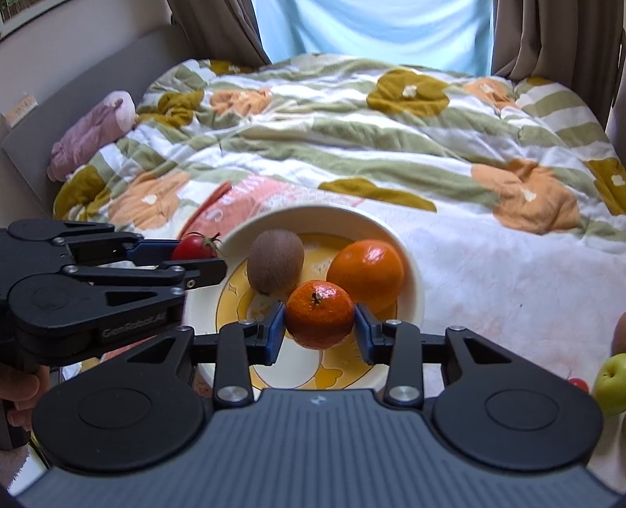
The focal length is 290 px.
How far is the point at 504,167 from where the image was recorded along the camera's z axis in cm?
58.1

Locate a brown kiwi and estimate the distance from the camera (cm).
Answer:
[276,260], 24.4 cm

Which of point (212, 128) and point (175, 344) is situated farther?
point (212, 128)

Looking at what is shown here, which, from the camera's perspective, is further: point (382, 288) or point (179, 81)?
point (179, 81)

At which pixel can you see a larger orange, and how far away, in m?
[366,273], 0.207 m

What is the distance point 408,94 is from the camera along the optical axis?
76.3cm

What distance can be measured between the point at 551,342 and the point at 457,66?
1.353 m

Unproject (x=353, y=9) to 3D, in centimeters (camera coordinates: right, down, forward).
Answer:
(17.2, -108.4, 104.2)

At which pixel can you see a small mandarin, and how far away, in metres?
(319, 312), 0.124 metres

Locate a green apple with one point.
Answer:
(610, 384)

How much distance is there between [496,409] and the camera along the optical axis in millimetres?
45

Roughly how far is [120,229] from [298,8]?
1.287 meters

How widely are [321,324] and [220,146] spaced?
83.6cm

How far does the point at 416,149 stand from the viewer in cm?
65.4

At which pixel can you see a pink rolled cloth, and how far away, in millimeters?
[93, 132], 734 millimeters

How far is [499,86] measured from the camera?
2.664 feet

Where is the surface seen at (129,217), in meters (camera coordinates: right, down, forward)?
(-0.508, -0.063, 0.674)

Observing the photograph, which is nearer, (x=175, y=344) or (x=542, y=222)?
(x=175, y=344)

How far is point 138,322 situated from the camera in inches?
3.88

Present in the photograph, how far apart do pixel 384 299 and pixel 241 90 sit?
103.5 centimetres

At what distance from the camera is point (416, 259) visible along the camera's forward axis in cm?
26.9

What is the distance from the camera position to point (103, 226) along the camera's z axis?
0.166 m
